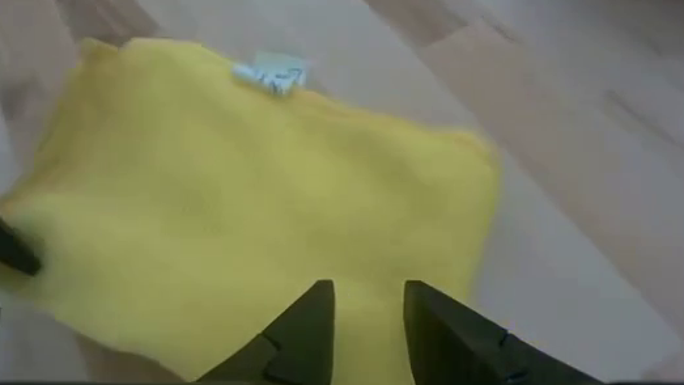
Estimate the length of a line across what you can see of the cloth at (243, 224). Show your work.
True size ≈ 9.6 cm
Endpoints: (176, 372), (305, 90)
Size in pixels = √((305 − 176)² + (372 − 90)²) = 310 px
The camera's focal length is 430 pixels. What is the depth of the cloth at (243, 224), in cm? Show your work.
Distance from the camera = focal length × true size / size in pixels = 430 × 9.6 / 310 = 13.3 cm
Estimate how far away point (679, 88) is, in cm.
17.1
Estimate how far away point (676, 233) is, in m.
0.15
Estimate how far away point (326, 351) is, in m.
0.08
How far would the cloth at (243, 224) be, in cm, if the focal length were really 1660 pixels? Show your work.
Distance from the camera = focal length × true size / size in pixels = 1660 × 9.6 / 310 = 51.4 cm
